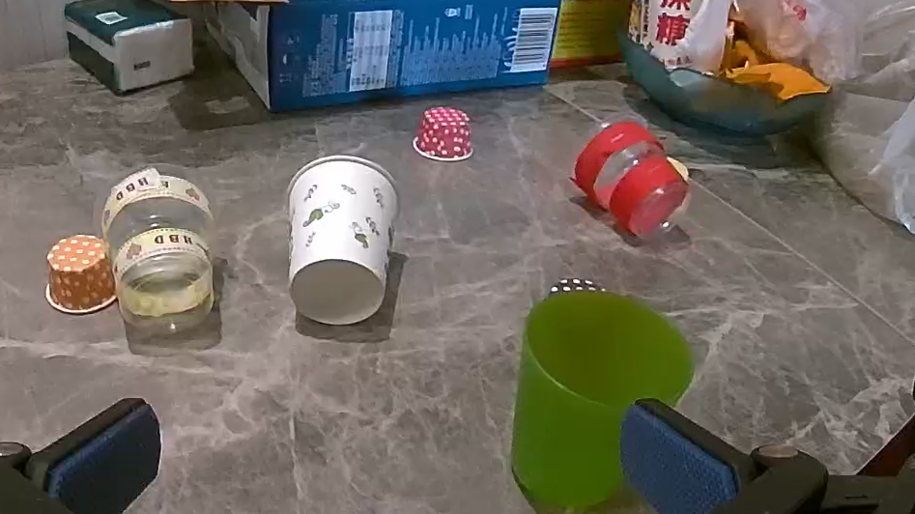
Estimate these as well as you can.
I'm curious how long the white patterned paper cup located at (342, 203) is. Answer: 0.097 m
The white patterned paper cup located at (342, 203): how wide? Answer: 0.054 m
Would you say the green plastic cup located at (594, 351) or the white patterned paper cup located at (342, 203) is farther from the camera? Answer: the white patterned paper cup
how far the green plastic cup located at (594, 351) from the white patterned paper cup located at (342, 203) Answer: 0.161 m
